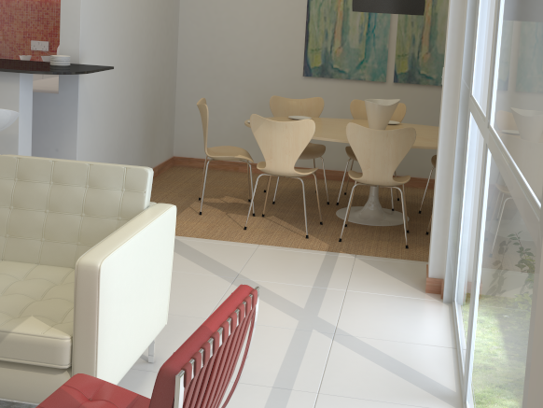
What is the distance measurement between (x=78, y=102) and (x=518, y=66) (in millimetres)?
4113

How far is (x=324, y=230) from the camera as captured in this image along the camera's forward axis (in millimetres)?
6543

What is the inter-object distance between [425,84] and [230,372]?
572cm

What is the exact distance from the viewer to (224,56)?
27.2 feet

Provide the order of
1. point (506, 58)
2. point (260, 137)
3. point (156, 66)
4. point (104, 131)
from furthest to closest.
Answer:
point (156, 66) → point (104, 131) → point (260, 137) → point (506, 58)

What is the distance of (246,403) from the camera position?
147 inches

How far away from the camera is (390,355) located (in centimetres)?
430

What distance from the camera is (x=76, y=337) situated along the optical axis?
3.20 meters

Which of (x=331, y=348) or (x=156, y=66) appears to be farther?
(x=156, y=66)

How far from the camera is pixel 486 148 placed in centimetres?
348

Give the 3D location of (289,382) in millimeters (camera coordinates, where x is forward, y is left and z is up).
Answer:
(3947, -85, -814)

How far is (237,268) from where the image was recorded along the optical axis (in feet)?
18.0

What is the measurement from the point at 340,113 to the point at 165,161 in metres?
1.82

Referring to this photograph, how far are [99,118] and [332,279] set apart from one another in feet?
7.79

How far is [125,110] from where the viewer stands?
23.2 ft

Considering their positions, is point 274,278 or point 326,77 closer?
point 274,278

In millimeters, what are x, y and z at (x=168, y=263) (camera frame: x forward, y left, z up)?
(4019, 492, -280)

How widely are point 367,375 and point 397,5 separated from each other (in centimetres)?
332

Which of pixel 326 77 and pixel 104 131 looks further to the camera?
pixel 326 77

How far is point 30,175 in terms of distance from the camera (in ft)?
13.1

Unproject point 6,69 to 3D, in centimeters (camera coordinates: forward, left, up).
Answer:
(532, 172, 87)

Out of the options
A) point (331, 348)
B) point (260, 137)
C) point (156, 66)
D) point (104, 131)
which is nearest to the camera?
point (331, 348)

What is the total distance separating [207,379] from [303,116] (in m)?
5.20
